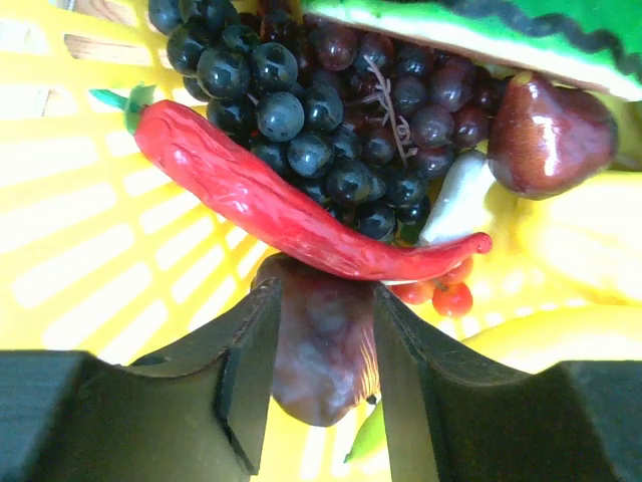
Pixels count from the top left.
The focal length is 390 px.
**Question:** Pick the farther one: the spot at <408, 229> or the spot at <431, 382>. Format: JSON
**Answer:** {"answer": "spot at <408, 229>"}

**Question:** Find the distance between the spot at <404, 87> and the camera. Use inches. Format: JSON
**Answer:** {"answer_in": 6.6}

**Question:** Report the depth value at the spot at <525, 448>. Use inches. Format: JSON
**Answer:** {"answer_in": 1.6}

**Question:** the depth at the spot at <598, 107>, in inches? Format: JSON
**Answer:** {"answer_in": 5.6}

